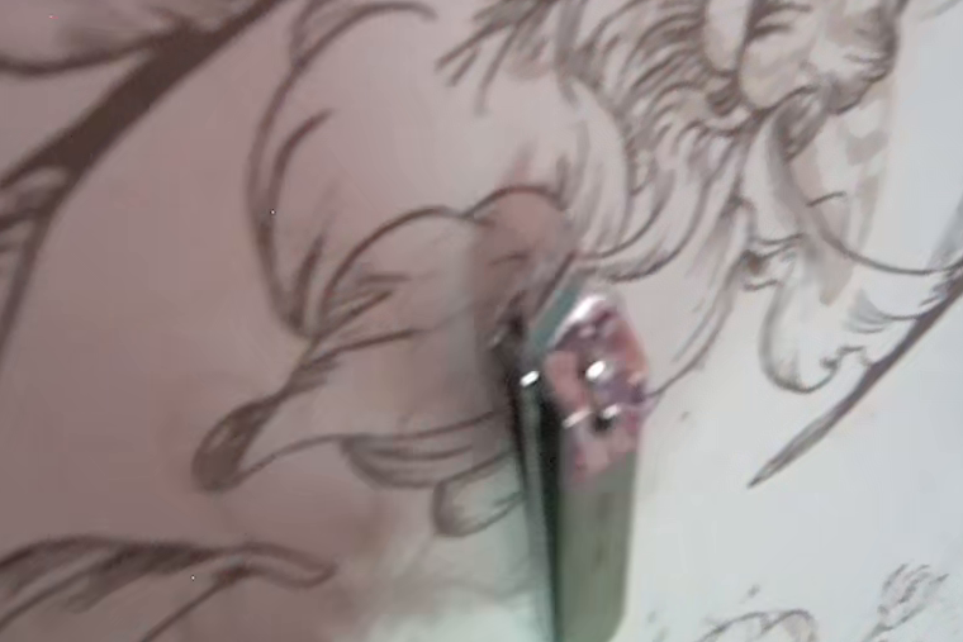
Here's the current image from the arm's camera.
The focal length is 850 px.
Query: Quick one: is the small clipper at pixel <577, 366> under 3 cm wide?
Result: yes
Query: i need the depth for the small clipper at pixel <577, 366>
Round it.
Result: It's roughly 0.09 m from the lens.
